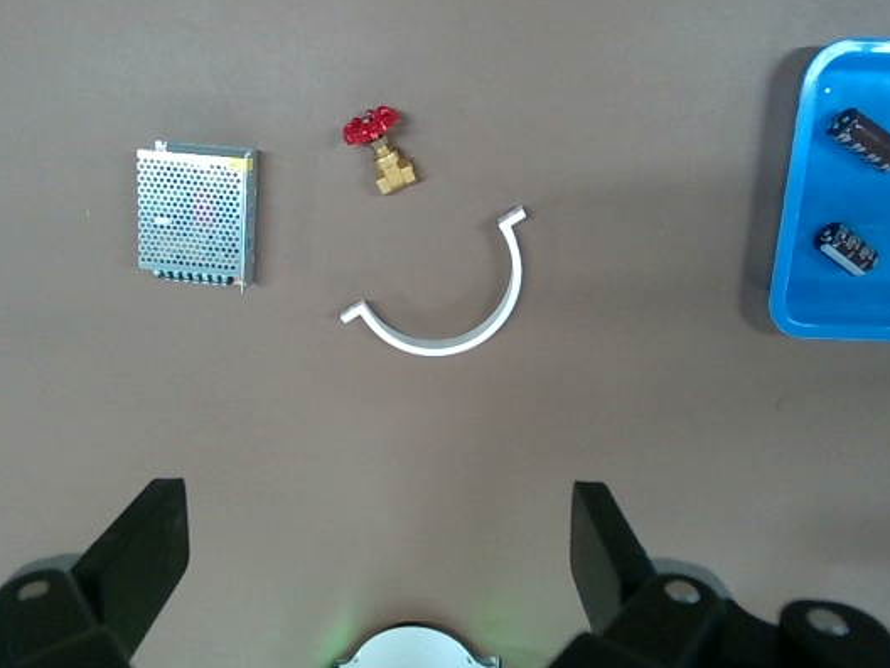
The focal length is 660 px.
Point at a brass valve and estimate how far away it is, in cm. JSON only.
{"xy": [386, 156], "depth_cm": 58.3}
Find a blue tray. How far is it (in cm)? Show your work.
Location: (818, 299)
Edge pixels: (861, 39), (861, 339)
Apparent size = 339 − 39 = 300 px
Physical size ≈ 26.7 cm
Depth = focal length × physical size / apparent size = 660 × 26.7 / 300 = 58.7 cm
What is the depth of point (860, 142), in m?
0.56
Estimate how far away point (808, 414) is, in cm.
65.4
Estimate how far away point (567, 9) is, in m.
0.57
